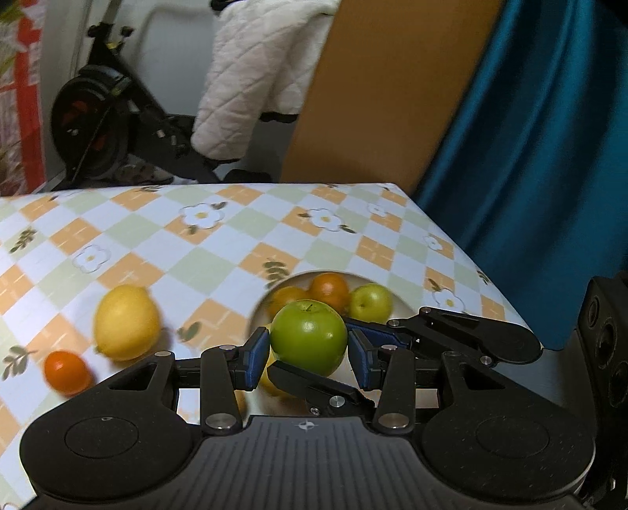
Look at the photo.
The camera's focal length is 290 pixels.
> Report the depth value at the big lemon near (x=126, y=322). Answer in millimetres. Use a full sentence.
The depth of the big lemon near (x=126, y=322) is 181 millimetres.
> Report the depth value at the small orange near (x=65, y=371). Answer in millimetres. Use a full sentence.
The depth of the small orange near (x=65, y=371) is 150 millimetres.
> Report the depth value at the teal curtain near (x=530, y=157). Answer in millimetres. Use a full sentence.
The depth of the teal curtain near (x=530, y=157) is 427 millimetres.
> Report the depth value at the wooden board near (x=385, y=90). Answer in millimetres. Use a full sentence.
The depth of the wooden board near (x=385, y=90) is 503 millimetres.
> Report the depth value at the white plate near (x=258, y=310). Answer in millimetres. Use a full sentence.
The depth of the white plate near (x=258, y=310) is 253 millimetres.
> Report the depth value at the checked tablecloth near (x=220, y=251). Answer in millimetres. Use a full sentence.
The depth of the checked tablecloth near (x=220, y=251) is 326 millimetres.
